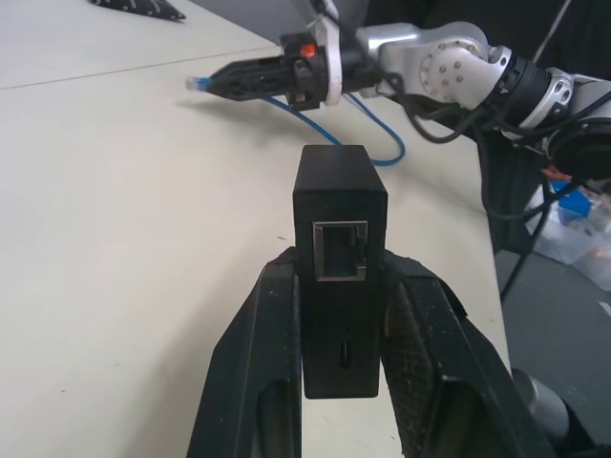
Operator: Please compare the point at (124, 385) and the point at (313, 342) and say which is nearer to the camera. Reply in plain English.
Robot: The point at (313, 342).
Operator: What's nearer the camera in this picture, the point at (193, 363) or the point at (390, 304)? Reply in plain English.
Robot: the point at (390, 304)
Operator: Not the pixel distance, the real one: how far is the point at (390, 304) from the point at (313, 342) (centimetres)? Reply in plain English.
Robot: Best guess: 2 centimetres.
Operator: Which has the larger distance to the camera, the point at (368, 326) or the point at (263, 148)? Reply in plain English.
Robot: I'd go with the point at (263, 148).
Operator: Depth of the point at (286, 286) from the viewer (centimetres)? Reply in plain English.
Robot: 7 centimetres, roughly.
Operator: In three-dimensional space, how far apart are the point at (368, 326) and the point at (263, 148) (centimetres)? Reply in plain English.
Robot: Approximately 27 centimetres.
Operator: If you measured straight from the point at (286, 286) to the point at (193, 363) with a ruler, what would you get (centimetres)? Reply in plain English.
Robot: The distance is about 11 centimetres.
